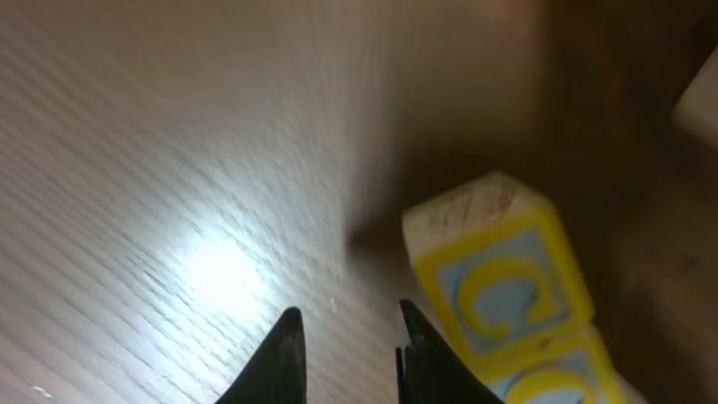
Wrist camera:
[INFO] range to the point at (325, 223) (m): 0.12
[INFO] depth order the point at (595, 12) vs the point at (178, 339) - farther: point at (178, 339)
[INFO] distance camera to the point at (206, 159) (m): 0.11
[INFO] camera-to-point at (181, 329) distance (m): 0.13
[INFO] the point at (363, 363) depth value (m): 0.13
